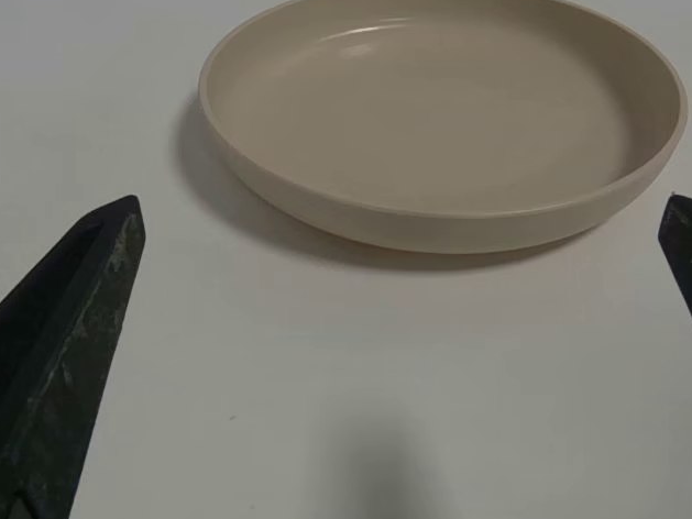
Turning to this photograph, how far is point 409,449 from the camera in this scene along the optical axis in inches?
8.57

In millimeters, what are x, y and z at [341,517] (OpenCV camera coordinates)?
(-1, 72, 202)

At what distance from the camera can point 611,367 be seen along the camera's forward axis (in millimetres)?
236

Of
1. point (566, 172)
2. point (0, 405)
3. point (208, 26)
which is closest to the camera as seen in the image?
point (0, 405)

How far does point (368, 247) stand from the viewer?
27.9 centimetres

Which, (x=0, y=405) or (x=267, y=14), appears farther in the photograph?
(x=267, y=14)

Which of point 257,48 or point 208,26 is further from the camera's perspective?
point 208,26

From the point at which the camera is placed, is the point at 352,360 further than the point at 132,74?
No

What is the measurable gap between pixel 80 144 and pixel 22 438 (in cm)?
28.7

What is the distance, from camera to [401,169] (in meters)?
0.310

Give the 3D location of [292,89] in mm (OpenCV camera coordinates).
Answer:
(-27, -86, 354)

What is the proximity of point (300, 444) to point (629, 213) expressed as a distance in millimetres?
164

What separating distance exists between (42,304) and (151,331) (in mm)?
164

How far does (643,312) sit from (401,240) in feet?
0.292

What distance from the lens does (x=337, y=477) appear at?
21.0cm

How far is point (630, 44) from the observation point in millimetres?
332

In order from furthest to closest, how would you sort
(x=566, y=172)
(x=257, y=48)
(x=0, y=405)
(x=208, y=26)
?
1. (x=208, y=26)
2. (x=257, y=48)
3. (x=566, y=172)
4. (x=0, y=405)

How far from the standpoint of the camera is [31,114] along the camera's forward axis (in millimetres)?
355

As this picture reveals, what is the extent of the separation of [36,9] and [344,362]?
13.59 inches

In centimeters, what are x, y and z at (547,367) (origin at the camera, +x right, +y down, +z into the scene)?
(6.7, 3.6, 23.8)

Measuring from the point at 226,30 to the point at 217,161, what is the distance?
138 millimetres

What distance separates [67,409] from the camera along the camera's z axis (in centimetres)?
8.7

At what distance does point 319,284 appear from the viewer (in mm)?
265
